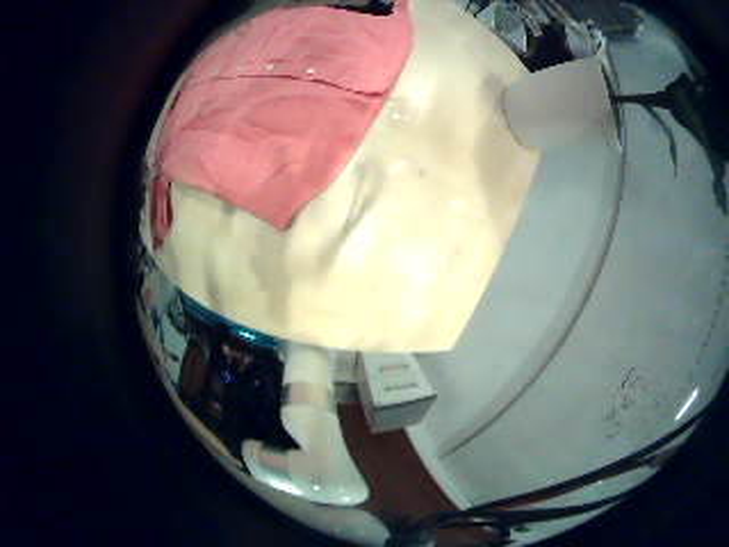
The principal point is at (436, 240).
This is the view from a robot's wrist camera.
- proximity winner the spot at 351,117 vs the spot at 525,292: the spot at 351,117
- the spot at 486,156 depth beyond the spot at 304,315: 78 mm
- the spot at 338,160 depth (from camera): 194 mm
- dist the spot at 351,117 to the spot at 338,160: 63 mm
